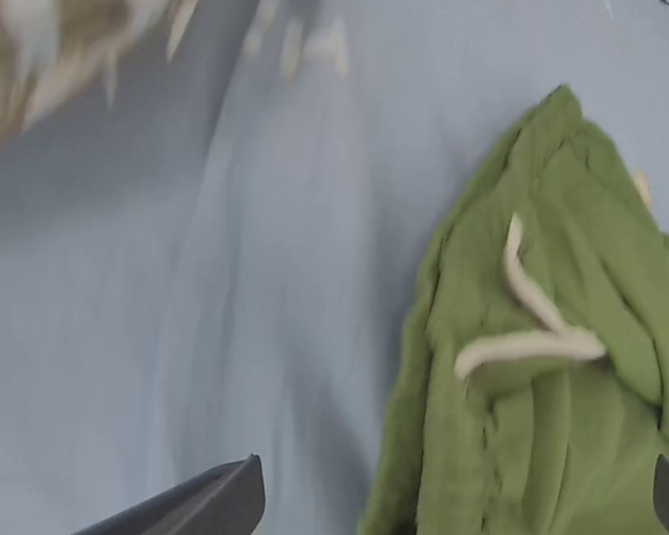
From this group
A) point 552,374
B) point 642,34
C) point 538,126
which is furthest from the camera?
point 642,34

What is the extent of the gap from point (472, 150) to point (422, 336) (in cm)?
12.3

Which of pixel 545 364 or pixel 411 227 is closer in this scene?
pixel 545 364

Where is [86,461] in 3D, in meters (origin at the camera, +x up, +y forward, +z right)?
(-0.058, 0.123, -0.079)

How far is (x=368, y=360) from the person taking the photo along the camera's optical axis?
17.3 cm

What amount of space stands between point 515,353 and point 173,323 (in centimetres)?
12.4

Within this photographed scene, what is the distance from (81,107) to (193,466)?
0.124 meters

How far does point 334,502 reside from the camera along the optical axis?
0.154m

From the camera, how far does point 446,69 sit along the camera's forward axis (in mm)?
222

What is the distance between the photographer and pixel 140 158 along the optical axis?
0.479 ft

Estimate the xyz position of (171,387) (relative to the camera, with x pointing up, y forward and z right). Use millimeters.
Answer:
(-38, 140, -54)

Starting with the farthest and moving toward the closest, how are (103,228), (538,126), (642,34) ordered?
(642,34) > (538,126) > (103,228)

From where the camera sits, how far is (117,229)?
0.460 ft

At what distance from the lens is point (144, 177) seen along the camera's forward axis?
0.146m

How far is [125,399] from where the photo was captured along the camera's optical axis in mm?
133

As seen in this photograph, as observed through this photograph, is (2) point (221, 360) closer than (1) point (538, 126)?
Yes

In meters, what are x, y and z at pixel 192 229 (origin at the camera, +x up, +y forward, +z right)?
(0.013, 0.151, -0.050)

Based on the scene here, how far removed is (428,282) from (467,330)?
24 millimetres

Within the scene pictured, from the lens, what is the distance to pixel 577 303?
18.1 centimetres

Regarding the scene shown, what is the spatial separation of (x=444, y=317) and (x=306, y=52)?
0.128 m

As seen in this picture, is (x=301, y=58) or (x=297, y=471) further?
(x=301, y=58)

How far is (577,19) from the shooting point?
325 mm

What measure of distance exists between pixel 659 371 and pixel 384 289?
177 millimetres
